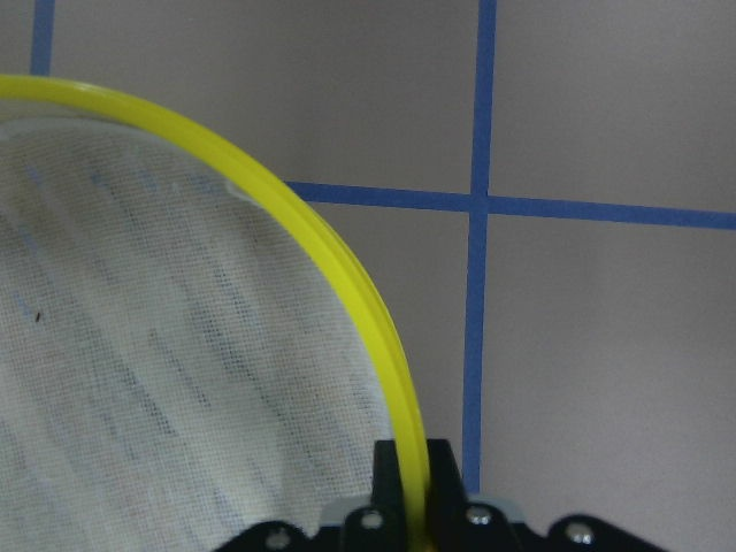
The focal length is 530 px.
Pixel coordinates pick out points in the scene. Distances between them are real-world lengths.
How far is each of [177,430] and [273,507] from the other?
3.8cm

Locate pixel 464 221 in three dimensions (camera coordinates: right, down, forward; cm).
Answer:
(4.9, -2.8, 29.0)

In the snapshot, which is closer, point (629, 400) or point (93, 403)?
point (93, 403)

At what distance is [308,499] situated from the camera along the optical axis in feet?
0.54

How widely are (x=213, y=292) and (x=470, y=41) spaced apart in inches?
8.36

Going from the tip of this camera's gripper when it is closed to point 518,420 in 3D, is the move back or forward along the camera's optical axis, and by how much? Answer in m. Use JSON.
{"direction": "forward", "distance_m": 0.129}

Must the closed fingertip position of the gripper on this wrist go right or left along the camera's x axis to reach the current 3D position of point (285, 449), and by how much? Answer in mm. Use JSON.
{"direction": "left", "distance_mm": 39}

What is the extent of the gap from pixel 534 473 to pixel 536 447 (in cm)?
1.4

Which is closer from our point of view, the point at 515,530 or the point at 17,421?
the point at 515,530

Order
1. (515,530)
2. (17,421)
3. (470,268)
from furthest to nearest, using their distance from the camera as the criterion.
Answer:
1. (470,268)
2. (17,421)
3. (515,530)

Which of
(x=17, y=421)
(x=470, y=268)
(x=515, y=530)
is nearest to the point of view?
(x=515, y=530)

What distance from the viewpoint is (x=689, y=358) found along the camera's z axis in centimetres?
29.7

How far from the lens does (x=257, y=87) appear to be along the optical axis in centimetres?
28.4

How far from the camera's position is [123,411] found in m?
0.17

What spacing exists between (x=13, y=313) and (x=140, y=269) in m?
0.04

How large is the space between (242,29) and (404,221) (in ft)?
0.44

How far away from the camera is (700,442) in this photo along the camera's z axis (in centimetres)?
29.6

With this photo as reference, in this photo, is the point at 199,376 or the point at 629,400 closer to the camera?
the point at 199,376

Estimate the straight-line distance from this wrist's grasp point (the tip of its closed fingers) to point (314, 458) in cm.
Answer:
3.0

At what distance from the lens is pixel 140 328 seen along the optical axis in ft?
0.55

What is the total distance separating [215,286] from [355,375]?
51mm

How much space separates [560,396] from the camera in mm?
291

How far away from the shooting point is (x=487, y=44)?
0.29m

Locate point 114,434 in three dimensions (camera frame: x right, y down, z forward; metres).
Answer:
(-0.082, 0.051, 0.167)

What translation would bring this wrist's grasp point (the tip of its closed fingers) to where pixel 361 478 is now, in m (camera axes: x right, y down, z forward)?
(-0.015, 0.002, 0.001)

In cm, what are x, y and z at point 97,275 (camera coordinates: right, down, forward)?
(-8.7, 0.1, 16.6)

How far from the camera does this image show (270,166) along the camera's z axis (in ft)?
0.93
